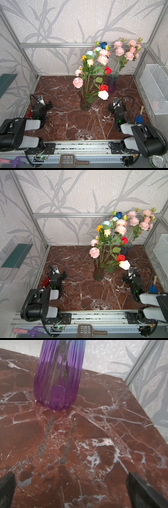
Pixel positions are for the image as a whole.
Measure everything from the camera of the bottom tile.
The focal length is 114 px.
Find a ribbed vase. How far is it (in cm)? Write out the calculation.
Location: (59, 376)
Edge pixels: (40, 353), (82, 361)
Size in pixels = sqrt((82 - 40)^2 + (361 - 353)^2) = 43 px
Actual size ≈ 8.5 cm
Distance from the camera = focal length * actual size / size in pixels = 114 * 8.5 / 43 = 22.5 cm
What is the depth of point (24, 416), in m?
0.236
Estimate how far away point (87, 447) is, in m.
0.224
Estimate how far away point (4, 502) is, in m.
0.081
